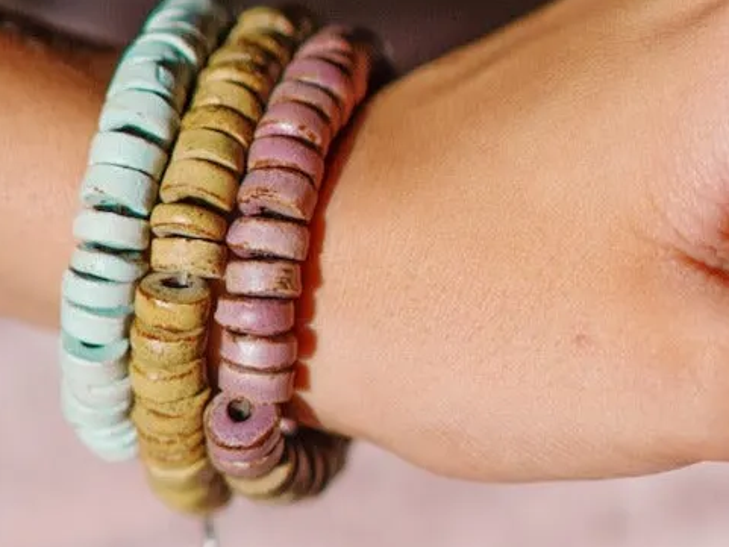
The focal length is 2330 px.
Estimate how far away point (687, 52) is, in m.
0.292
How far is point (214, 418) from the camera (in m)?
0.303
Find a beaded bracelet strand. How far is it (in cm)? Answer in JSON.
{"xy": [197, 261], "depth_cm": 29.6}
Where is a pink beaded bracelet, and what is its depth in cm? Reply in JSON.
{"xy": [278, 276], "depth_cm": 29.5}
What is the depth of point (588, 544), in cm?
35.6
